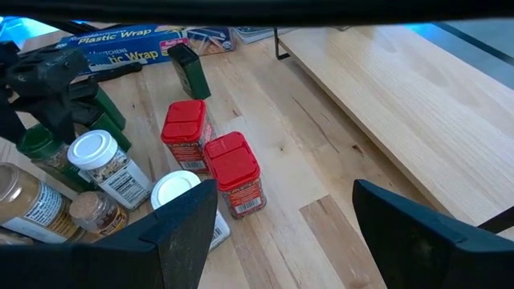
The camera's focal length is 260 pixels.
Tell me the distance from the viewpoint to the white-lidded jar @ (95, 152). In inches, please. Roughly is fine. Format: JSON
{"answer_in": 10}
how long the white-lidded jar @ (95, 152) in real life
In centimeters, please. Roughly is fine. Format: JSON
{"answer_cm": 11}
